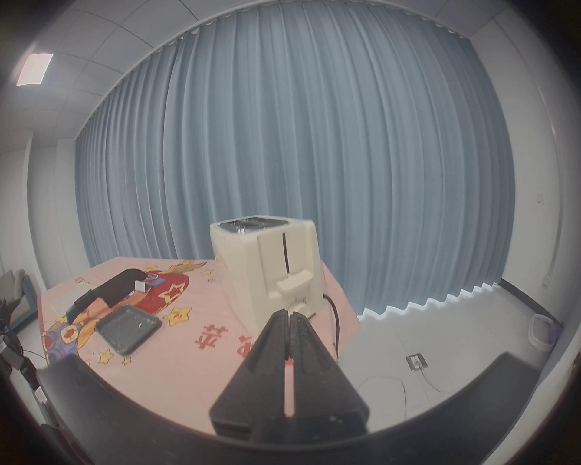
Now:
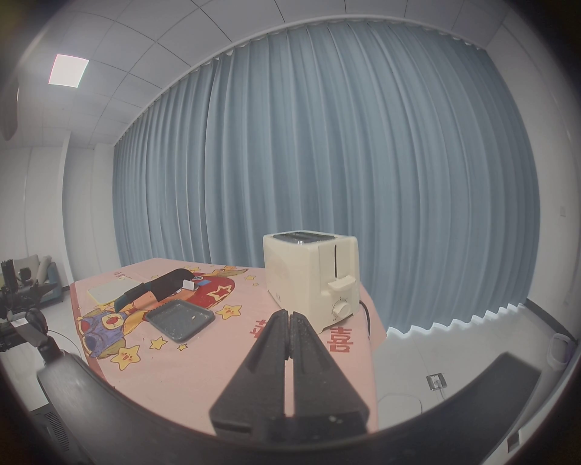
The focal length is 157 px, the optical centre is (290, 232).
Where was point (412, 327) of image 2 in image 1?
[388, 308]
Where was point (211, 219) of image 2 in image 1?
[172, 210]
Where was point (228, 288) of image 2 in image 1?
[181, 286]
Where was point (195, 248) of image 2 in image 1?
[160, 244]
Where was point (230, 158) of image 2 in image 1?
[190, 142]
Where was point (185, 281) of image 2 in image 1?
[137, 283]
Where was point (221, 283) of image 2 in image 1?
[175, 281]
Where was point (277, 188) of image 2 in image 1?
[240, 171]
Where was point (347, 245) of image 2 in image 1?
[301, 232]
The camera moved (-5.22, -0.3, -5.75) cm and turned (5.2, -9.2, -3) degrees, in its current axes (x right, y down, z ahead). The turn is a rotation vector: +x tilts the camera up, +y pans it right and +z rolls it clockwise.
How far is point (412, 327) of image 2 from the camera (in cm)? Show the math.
Match in image 1: (388, 308)
Lens distortion: too large to triangulate
Depth: about 92.1 cm
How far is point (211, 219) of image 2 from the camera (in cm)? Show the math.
Match in image 1: (172, 210)
Lens distortion: too large to triangulate
Depth: about 122.9 cm
